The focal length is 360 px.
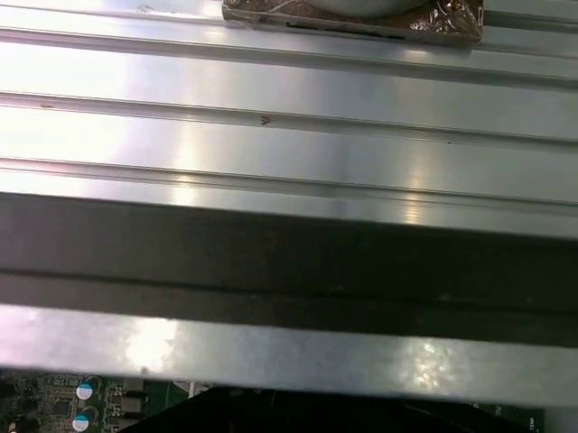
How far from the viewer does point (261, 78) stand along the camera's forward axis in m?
0.220

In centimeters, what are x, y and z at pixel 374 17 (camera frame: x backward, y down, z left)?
(-21.3, -12.2, -5.2)

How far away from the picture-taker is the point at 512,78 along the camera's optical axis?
0.225 meters

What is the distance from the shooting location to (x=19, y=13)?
0.709 ft

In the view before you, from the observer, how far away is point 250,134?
8.63 inches

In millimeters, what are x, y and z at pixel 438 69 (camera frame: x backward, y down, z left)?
(-223, -95, -95)

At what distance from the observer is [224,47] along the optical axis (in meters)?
0.220

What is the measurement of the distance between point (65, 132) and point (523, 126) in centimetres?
28.1

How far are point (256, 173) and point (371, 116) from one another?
7.9 centimetres

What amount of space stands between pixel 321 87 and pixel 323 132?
0.027m

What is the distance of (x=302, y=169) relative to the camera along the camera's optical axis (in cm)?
21.9

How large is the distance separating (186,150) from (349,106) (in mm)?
103

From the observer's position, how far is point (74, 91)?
21.5 centimetres

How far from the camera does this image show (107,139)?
21.5 cm

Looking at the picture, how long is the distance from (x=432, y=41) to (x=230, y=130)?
137 mm

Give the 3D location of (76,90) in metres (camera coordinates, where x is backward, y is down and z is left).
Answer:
(-0.215, -0.079, 0.128)

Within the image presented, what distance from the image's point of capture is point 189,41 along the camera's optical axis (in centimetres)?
22.0

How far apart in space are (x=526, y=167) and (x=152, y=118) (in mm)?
233
